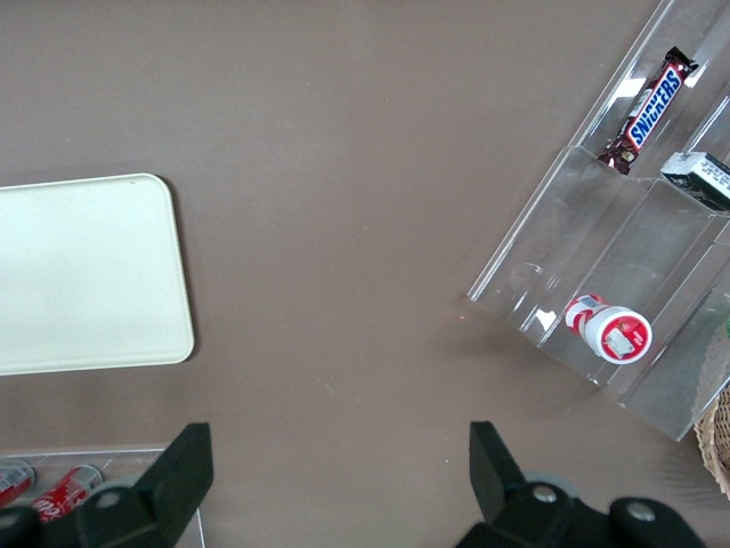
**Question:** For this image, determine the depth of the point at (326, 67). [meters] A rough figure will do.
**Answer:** About 0.56 m.

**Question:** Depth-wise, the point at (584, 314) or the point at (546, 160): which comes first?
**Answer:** The point at (584, 314).

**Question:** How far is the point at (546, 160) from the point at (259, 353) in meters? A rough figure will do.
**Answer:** About 0.46 m.

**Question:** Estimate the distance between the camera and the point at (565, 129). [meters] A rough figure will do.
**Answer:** About 0.56 m.

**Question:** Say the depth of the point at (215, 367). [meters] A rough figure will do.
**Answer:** About 0.64 m.

